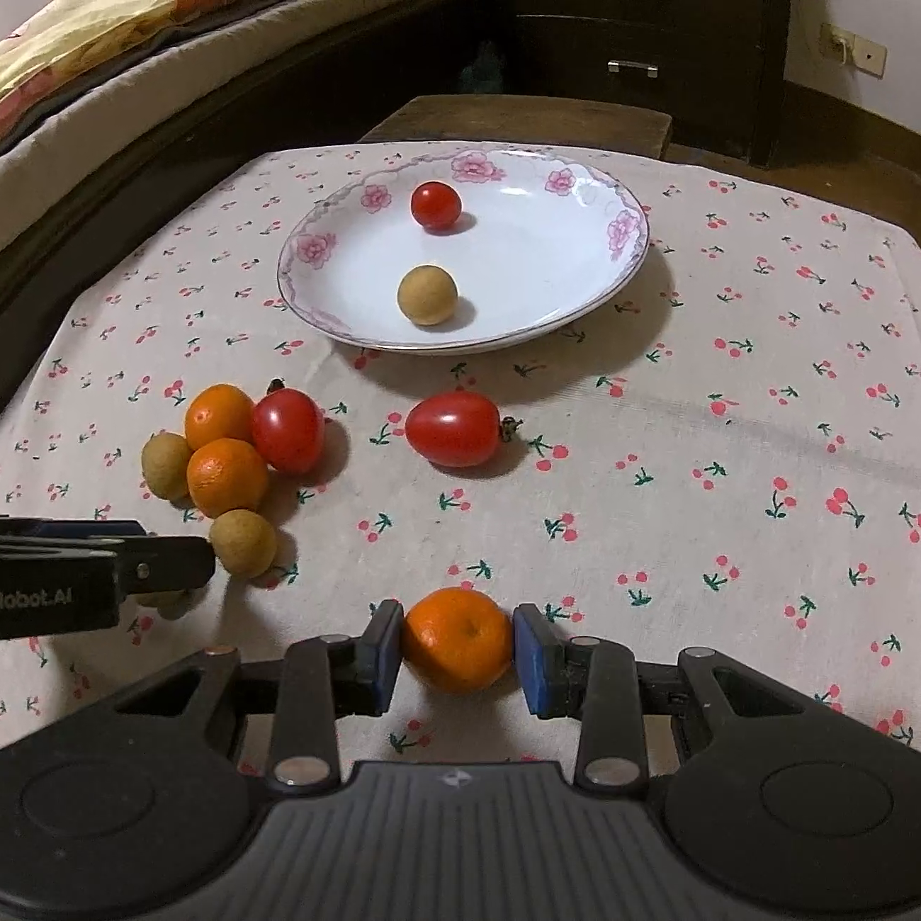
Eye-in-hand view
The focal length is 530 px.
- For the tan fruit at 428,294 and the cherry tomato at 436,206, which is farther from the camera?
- The farther one is the cherry tomato.
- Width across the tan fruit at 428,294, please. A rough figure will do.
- Around 0.03 meters, I'd say.
